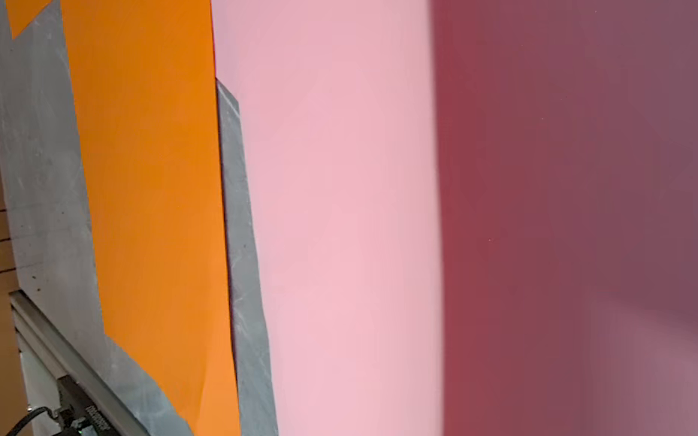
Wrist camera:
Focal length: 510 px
What distance is there between point (x=146, y=283) and point (x=662, y=128), in centimeters?
=> 33.8
Which of point (x=241, y=156) and point (x=435, y=310) is at the greater distance from the camera?
=> point (x=241, y=156)
Give the depth of point (x=662, y=128) relative to the camera. I need it in centimeters.
=> 10.6
Let me know how far beyond point (x=279, y=201) point (x=179, y=345) sits along the viewing direction. I need it in centimeters.
=> 11.1
Hey, which is nearer the camera, point (x=146, y=283) or point (x=125, y=19)?
=> point (x=125, y=19)
Not the pixel distance, the real one: how far is point (x=179, y=345) from point (x=279, y=201), in centimeters?
=> 15.5
In three-dimensional space, how far apart are point (x=125, y=19) and point (x=435, y=310), in centimeters?
=> 25.7
